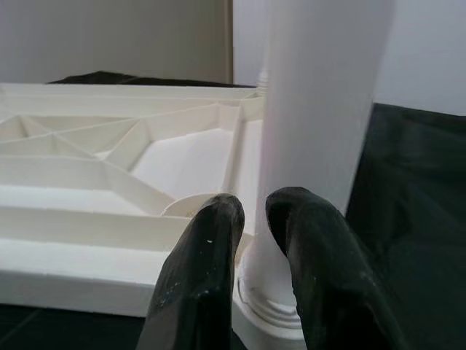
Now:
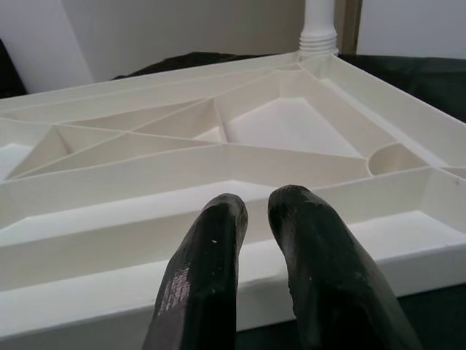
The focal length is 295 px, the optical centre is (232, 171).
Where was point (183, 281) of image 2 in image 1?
on the gripper
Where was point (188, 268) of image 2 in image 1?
on the gripper
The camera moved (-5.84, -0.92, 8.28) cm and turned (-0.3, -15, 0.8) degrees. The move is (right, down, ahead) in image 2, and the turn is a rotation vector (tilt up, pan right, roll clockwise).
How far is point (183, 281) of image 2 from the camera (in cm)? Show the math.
Match in image 1: it moves with the camera, so can't triangulate
Depth by eye ≈ 6.0 cm
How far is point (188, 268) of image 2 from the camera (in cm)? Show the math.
Match in image 1: it moves with the camera, so can't triangulate
Depth by eye ≈ 6.3 cm
